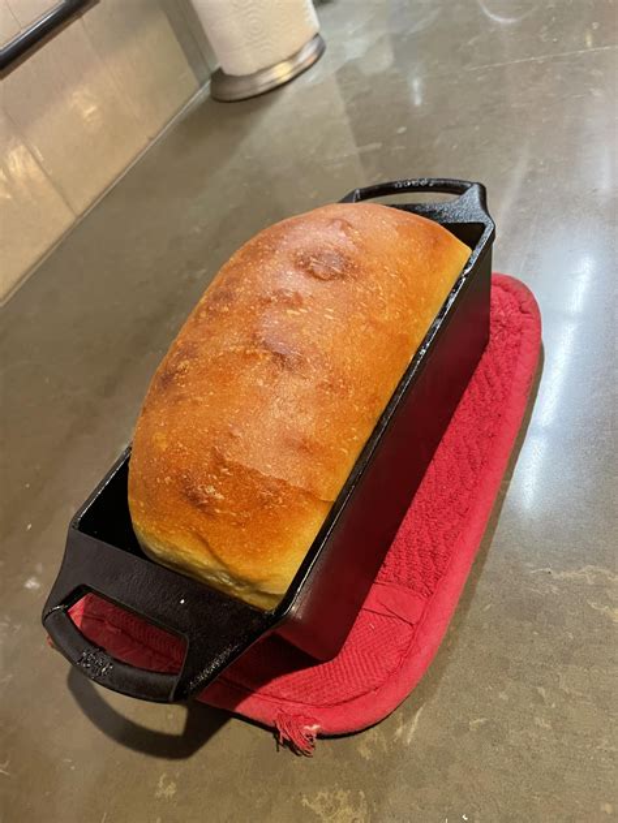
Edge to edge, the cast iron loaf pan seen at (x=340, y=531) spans 5.1 inches.
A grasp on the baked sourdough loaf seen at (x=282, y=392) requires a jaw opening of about 3.8 inches.
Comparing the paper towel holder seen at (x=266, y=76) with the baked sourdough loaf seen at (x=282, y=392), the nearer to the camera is the baked sourdough loaf.
